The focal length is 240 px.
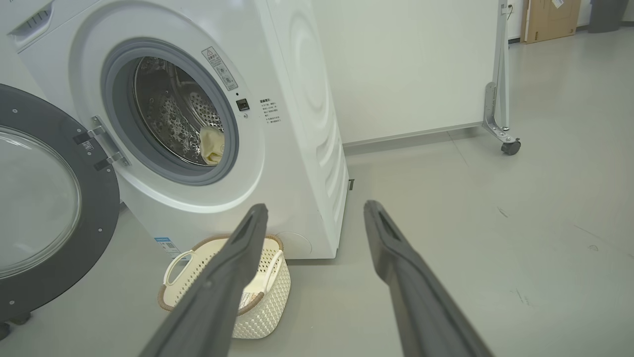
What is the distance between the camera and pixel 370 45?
94.2cm

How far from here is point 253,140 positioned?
52.5 cm

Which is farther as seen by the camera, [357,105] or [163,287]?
[357,105]

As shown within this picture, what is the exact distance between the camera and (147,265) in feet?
2.99

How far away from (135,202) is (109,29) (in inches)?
17.93

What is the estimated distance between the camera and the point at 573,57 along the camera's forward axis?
169.6cm

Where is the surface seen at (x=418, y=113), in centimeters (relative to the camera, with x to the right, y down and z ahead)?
(44.7, -27.4, 105.5)

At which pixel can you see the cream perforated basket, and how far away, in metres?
[275,292], 0.539 metres

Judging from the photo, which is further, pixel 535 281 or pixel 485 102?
pixel 485 102

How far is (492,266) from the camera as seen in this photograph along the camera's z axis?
0.56m

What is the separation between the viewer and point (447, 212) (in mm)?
745

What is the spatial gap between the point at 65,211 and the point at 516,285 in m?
0.99

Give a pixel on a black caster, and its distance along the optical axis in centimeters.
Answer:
(510, 147), 89.4 centimeters

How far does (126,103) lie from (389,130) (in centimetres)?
95.7

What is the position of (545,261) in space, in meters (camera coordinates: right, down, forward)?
(0.525, 0.192, 0.536)

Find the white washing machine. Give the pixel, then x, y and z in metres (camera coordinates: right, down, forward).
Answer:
(307, 124), at (-0.017, -0.118, 0.547)

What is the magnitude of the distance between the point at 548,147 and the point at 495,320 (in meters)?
0.78

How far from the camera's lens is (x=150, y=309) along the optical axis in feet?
2.35

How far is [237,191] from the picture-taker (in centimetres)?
61.8

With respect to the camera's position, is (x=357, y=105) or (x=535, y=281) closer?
(x=535, y=281)
